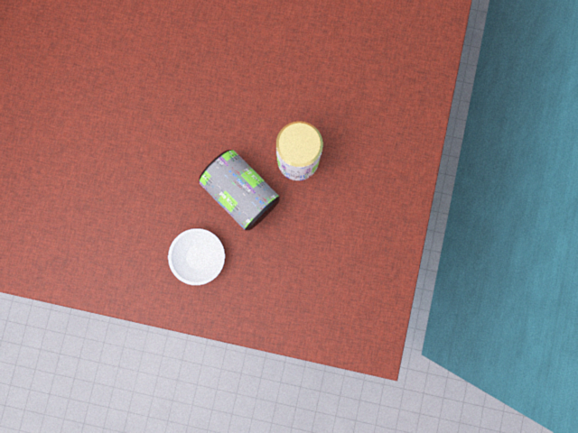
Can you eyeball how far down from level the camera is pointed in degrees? 84°
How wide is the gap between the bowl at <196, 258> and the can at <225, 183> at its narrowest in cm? 4.1cm
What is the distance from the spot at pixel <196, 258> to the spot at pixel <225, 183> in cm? 13.9cm
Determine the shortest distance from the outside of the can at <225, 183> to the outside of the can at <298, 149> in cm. 3.2cm
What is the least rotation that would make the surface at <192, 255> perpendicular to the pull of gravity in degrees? 0°
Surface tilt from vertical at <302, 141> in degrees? 90°
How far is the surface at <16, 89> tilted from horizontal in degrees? 0°
